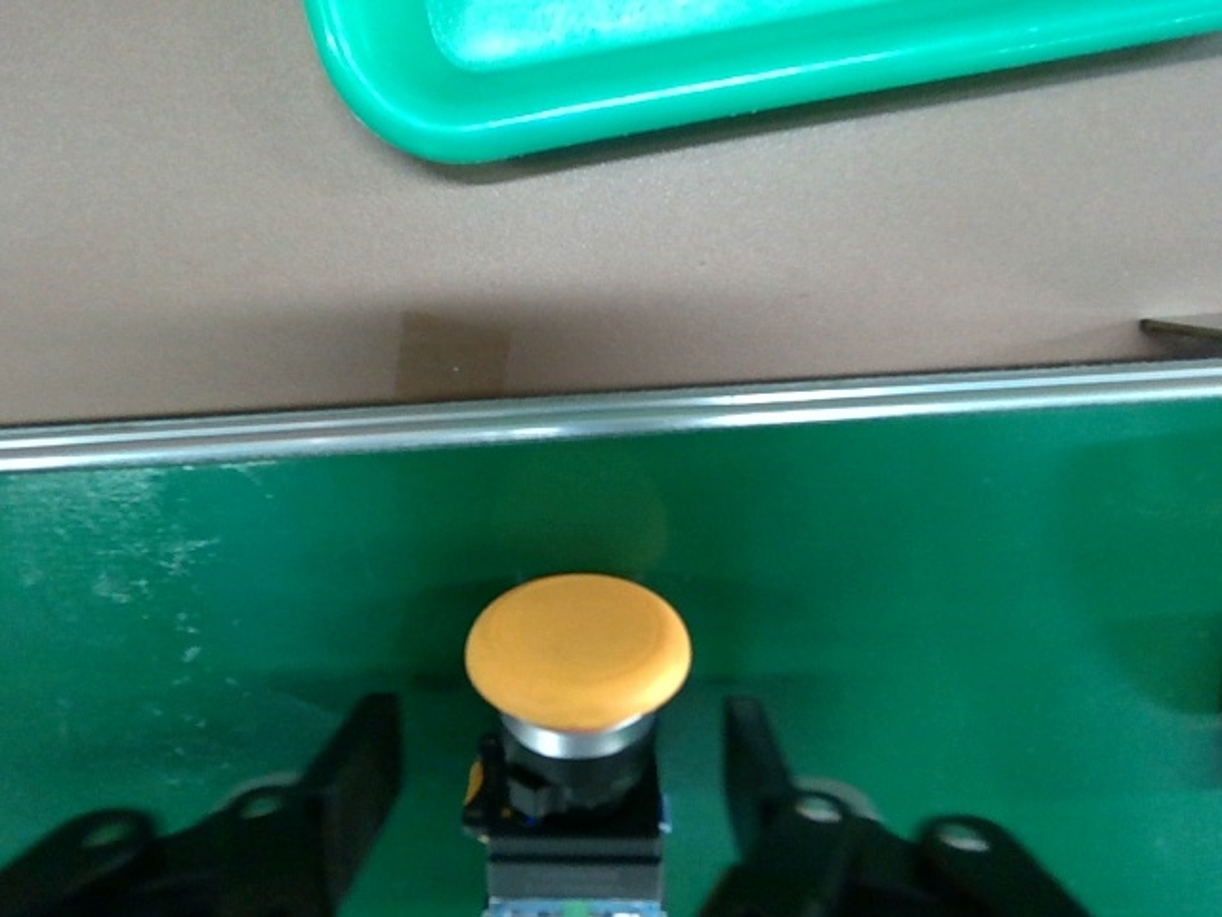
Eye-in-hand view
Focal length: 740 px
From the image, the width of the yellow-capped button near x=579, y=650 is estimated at 1.5in.
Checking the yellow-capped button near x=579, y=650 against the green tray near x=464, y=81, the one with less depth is the yellow-capped button.
